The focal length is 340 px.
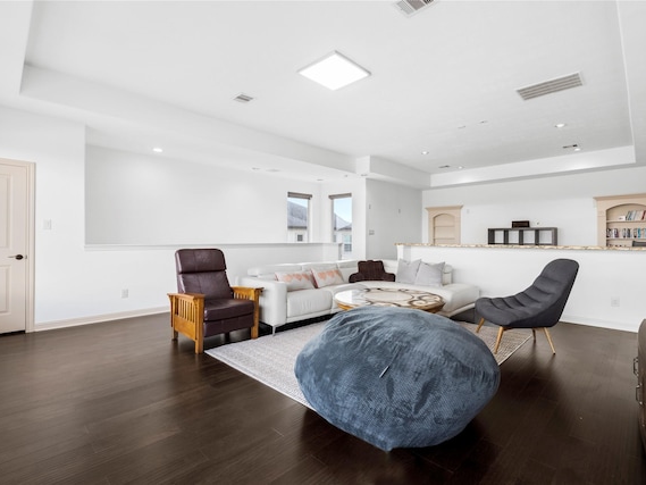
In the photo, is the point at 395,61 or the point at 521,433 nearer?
the point at 521,433

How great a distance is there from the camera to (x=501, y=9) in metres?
2.46

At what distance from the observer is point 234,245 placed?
6339mm

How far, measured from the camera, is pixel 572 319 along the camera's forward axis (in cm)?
459

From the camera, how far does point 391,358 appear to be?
6.10 feet

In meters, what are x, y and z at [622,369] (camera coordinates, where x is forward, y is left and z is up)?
(2.89, -2.62, -1.11)

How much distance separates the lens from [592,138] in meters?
5.33

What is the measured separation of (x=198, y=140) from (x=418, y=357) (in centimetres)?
430

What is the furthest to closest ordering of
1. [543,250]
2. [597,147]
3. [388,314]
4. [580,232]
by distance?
[580,232] > [597,147] > [543,250] > [388,314]

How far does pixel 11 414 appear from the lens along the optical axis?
2286 millimetres

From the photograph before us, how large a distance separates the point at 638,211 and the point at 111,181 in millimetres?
9573

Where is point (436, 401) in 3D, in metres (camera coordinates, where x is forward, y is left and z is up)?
(1.73, -0.58, -0.81)

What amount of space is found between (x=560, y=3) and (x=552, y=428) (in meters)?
2.86

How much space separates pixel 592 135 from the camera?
522cm

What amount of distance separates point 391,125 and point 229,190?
3.89m

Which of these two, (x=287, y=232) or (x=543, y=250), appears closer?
(x=543, y=250)

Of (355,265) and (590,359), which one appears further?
(355,265)

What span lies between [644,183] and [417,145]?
4.41 metres

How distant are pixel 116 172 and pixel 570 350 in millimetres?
6959

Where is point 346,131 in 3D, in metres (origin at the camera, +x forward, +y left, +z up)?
(5.33, -0.38, 1.73)

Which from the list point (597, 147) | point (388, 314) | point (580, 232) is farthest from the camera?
point (580, 232)

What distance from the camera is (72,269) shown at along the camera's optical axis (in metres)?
4.46

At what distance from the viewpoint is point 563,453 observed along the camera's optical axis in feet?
5.83
